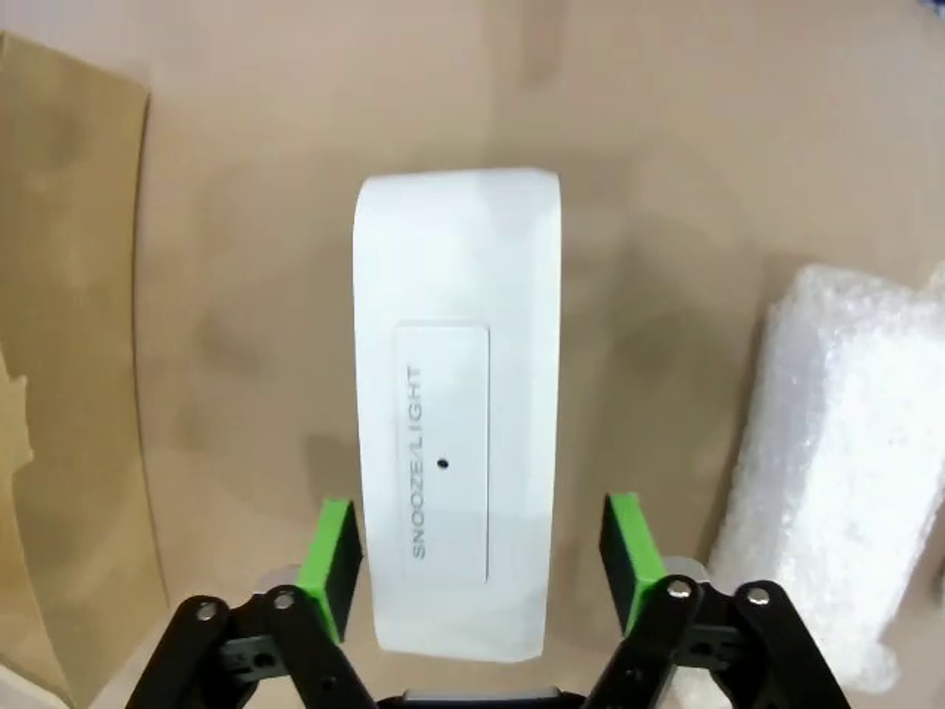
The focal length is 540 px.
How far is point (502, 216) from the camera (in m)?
0.11
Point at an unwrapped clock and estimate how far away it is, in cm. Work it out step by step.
Pixel: (458, 296)
Opposite edges: (358, 416), (555, 416)
Apparent span = 555 - 358 = 197 px
Real span ≈ 4.5 cm
Depth = focal length * real span / apparent span = 540 * 4.5 / 197 = 12.3 cm
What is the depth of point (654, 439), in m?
0.20
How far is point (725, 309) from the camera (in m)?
0.19
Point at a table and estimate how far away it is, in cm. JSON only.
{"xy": [710, 176], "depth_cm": 17.7}
